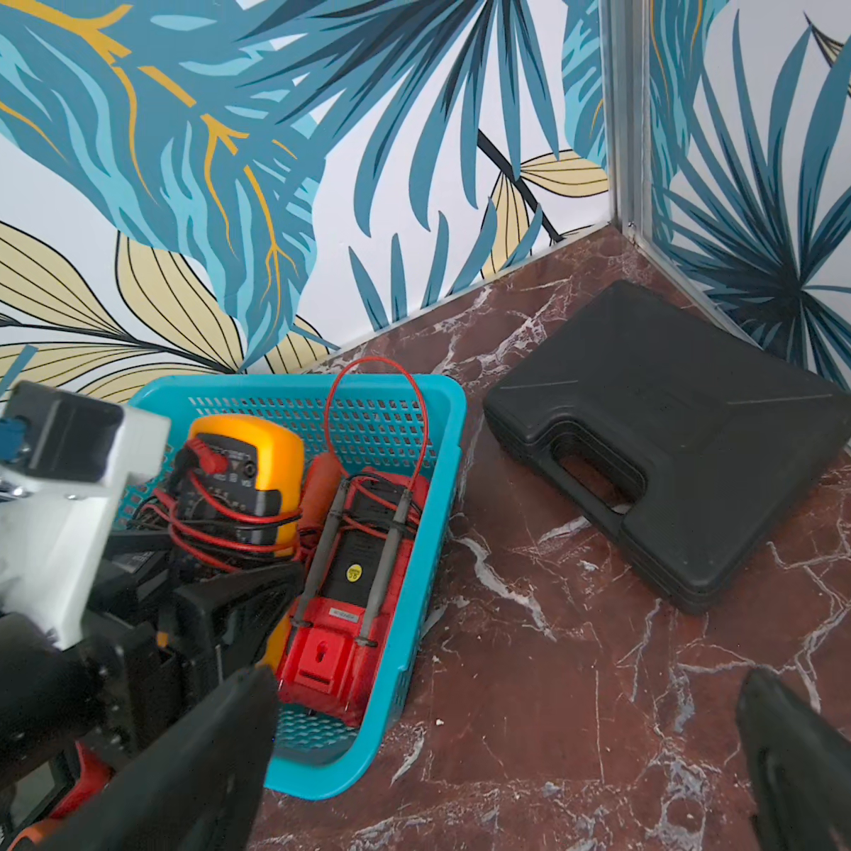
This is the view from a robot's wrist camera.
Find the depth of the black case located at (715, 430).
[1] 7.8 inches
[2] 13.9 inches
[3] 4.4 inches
2

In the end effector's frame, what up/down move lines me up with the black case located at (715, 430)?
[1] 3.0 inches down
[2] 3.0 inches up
1

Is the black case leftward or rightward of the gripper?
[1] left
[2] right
2

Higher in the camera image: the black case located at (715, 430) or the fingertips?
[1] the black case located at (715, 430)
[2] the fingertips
1

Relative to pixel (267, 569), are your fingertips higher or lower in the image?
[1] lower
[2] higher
1

